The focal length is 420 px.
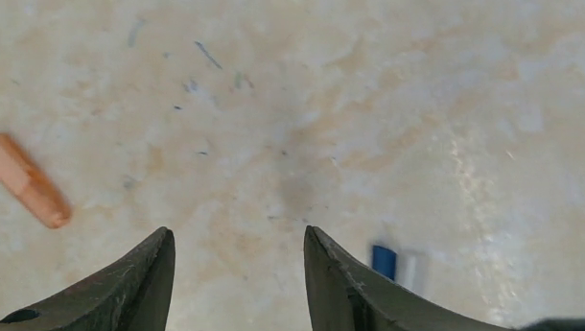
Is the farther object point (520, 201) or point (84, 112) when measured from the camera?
point (84, 112)

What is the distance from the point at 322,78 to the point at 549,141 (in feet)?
0.413

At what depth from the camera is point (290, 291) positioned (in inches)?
10.21

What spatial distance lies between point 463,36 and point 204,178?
0.172m

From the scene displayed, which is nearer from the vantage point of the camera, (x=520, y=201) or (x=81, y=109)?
(x=520, y=201)

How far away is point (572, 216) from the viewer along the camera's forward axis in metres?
0.233

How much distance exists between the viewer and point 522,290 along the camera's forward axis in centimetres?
23.8

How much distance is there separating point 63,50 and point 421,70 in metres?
0.238

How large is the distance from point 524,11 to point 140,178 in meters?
0.246

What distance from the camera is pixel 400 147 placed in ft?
0.805

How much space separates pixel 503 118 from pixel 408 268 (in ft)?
0.321

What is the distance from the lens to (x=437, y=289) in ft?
0.804

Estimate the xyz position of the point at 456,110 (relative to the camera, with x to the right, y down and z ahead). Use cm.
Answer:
(9.0, -3.0, 24.0)

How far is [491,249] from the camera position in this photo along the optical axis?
0.240 m

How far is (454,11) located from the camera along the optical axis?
0.781 ft

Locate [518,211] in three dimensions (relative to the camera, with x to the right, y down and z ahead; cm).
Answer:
(12.2, 2.5, 23.7)

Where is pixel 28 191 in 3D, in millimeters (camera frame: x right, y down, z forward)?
(-186, 18, 274)

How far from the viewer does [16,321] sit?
62 millimetres

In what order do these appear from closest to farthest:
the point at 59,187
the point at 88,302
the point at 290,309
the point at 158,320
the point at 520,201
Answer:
the point at 88,302
the point at 158,320
the point at 520,201
the point at 290,309
the point at 59,187

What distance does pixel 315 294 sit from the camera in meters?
0.124

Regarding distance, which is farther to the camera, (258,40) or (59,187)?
(59,187)

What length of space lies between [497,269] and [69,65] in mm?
301

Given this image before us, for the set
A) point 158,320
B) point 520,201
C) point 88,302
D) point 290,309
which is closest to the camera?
point 88,302
